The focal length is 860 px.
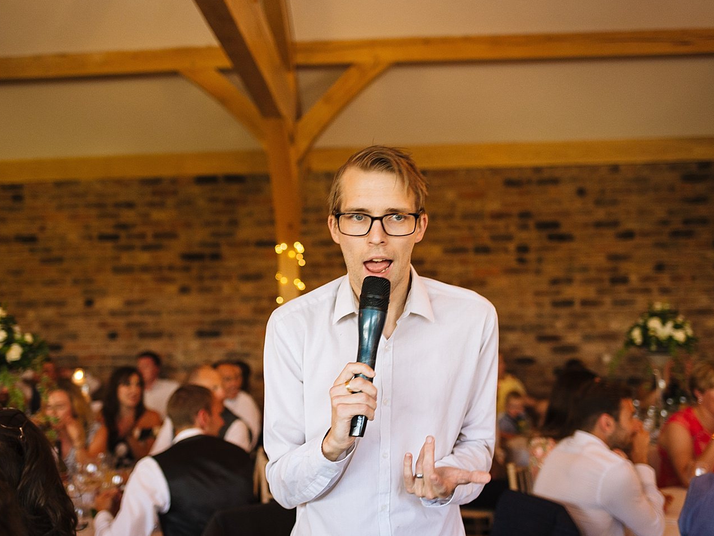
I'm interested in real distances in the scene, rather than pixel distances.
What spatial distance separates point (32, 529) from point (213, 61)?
5.31 m

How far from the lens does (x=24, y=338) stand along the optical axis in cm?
402

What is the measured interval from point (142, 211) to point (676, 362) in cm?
492

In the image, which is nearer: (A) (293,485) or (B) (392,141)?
(A) (293,485)

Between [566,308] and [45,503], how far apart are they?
6594 millimetres

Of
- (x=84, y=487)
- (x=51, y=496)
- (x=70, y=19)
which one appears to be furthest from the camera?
(x=70, y=19)

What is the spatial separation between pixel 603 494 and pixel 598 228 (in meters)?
5.16

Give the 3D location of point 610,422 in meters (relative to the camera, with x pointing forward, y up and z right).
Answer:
(3.32, -0.60, 0.98)

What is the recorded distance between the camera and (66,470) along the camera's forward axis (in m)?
3.67

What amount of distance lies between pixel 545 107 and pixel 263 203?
2708 millimetres

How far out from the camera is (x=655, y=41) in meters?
6.70

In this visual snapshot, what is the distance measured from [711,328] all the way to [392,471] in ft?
22.9

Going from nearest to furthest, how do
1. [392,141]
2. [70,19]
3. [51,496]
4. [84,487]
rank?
[51,496] < [84,487] < [70,19] < [392,141]

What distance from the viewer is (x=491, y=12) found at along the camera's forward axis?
21.7 ft

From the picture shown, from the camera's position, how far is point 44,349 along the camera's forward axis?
4194 mm

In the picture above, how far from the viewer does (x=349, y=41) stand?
268 inches

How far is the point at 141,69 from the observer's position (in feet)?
22.2

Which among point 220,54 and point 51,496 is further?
point 220,54

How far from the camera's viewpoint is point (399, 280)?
1644 millimetres

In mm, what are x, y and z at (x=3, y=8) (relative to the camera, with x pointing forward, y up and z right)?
(6449, 1950, -2654)

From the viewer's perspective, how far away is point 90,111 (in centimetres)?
757

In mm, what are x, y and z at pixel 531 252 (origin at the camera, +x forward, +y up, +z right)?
(8001, 147, 1619)

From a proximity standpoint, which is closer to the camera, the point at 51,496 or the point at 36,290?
the point at 51,496
